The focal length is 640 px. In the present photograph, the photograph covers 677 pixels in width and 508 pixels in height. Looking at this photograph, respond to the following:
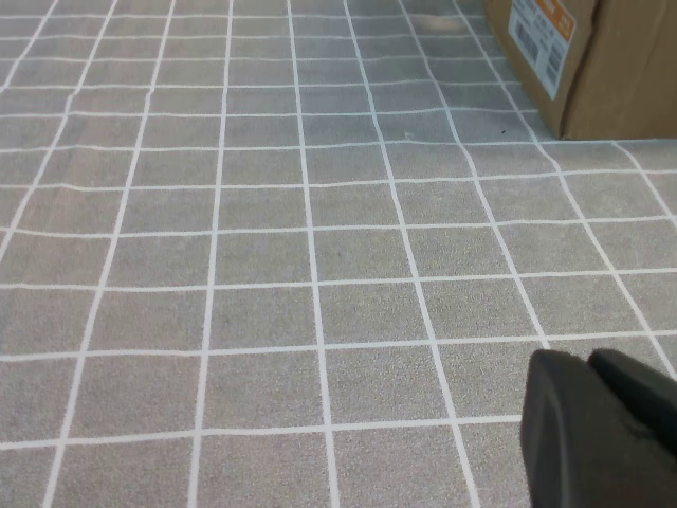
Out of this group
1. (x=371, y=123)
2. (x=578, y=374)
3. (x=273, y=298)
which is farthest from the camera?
(x=371, y=123)

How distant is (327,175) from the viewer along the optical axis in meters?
0.364

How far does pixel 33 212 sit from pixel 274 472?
196 millimetres

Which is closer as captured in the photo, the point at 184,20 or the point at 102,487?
the point at 102,487

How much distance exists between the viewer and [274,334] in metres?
0.276

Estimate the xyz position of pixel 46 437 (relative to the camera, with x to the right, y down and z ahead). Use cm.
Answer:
(-10.5, 6.2, 23.7)

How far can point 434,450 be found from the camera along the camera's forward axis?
0.778 feet

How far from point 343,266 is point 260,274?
0.040 metres

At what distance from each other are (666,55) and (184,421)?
320mm

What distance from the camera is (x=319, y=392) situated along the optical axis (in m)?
0.255

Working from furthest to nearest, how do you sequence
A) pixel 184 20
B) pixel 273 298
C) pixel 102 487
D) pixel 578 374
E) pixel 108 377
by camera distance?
pixel 184 20 > pixel 273 298 > pixel 108 377 > pixel 102 487 > pixel 578 374

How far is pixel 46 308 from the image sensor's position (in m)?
0.283

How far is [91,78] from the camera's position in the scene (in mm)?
437

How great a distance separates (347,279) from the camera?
0.991ft

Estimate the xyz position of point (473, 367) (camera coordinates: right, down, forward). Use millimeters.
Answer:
(57, 41, 266)

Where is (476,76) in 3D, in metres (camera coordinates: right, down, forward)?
(0.101, -0.136, 0.458)

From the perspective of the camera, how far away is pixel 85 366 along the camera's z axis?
26.1cm

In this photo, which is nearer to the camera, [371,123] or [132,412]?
[132,412]

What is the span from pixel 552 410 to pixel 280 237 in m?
0.239

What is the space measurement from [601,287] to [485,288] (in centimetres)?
5.5

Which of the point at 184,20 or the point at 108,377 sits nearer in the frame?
the point at 108,377

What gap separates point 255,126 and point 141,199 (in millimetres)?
95

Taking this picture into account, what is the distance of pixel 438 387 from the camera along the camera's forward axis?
10.17 inches
